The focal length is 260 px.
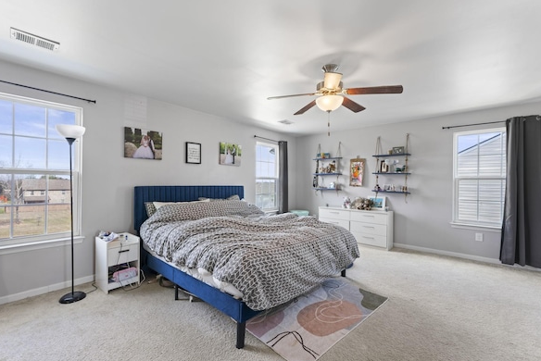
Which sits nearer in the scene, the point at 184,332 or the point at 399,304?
the point at 184,332

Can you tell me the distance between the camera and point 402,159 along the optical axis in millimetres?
4945

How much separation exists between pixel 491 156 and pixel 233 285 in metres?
4.52

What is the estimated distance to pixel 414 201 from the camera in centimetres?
481

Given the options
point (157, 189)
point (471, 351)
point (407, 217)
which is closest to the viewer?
point (471, 351)

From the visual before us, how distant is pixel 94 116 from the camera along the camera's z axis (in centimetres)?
308

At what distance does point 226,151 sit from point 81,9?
303cm

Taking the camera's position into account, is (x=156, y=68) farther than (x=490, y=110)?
No

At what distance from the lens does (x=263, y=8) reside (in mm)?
1748

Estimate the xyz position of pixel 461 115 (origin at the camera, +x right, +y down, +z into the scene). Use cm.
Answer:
(309, -105, 436)

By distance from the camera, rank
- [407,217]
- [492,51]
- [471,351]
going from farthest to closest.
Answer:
[407,217], [492,51], [471,351]

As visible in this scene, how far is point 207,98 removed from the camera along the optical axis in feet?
11.7

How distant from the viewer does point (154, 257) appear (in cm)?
300

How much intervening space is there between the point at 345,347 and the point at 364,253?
8.92 ft

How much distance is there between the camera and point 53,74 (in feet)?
9.10

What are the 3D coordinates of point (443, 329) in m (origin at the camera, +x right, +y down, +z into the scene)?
(1.46, 1.26, 2.23)

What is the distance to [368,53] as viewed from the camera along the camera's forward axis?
7.67ft

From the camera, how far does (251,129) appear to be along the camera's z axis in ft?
17.0

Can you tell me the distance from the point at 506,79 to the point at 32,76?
503cm

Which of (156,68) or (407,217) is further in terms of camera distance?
(407,217)

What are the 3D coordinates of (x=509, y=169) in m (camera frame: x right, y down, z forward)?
(3.39, -0.15, 3.85)

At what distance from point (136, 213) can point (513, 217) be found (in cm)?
520

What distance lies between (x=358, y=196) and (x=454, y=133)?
76.6 inches
